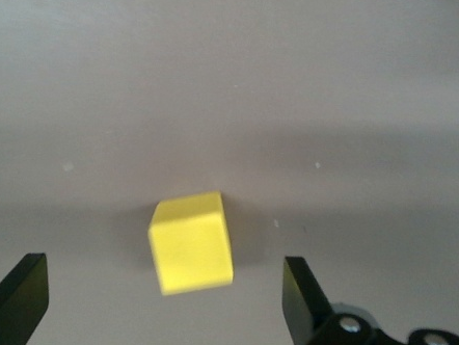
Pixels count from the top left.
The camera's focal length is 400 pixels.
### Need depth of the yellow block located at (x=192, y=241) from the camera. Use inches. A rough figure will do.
11 in

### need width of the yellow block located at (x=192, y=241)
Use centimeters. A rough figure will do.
5 cm

